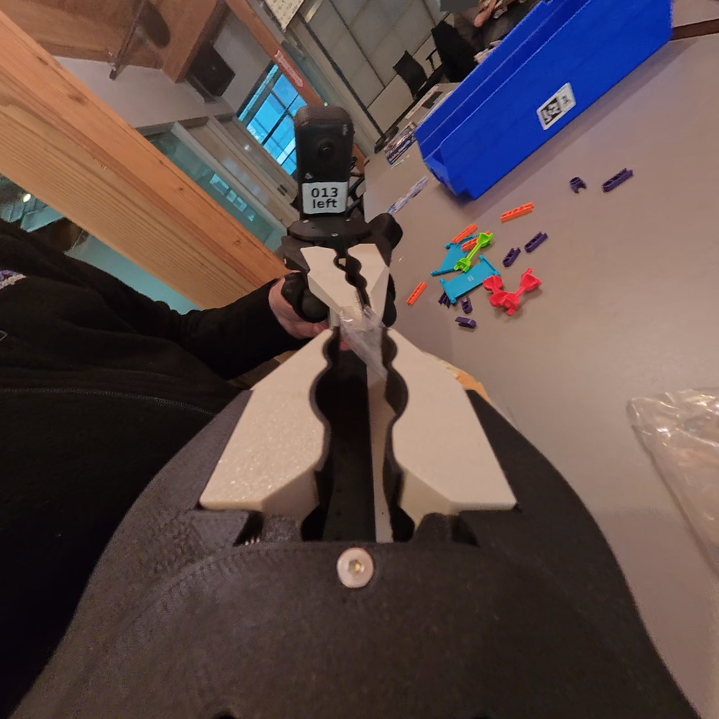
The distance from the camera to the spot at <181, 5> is 3.62 metres.
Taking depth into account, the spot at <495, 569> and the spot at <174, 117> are 5.08 metres apart.
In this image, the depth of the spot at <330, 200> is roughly 0.27 metres.
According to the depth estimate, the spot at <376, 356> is 0.15 metres from the camera.
